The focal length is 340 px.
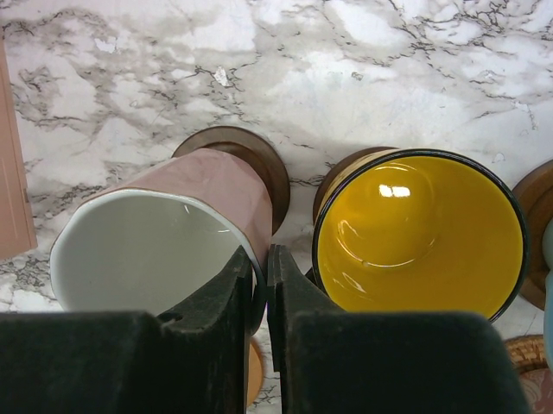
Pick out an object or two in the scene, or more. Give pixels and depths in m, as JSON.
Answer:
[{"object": "yellow cup", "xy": [416, 233], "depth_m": 0.222}, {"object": "pink cup", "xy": [155, 233], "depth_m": 0.172}, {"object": "dark coaster", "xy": [259, 151], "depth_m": 0.231}]

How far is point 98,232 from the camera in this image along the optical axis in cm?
13.8

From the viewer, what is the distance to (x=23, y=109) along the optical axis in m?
0.251

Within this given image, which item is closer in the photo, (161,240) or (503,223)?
(503,223)

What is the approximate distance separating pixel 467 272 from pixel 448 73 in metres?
0.128

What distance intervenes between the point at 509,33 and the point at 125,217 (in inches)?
9.62

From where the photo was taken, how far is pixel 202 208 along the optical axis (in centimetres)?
11.5

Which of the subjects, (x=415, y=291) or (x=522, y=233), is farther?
(x=415, y=291)

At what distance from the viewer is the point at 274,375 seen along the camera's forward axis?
0.869 ft

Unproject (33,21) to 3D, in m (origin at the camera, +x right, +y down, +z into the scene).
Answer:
(-0.174, -0.133, 0.239)

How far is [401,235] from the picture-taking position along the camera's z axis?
0.225 metres

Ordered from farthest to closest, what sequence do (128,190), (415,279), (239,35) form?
(239,35)
(415,279)
(128,190)

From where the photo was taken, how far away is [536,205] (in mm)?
212

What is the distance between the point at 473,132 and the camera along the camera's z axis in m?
0.219

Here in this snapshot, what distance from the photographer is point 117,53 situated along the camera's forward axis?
0.236m

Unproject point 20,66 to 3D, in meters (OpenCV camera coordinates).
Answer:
(-0.189, -0.104, 0.246)

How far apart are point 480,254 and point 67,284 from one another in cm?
18.3

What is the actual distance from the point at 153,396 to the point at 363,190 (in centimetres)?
19.7
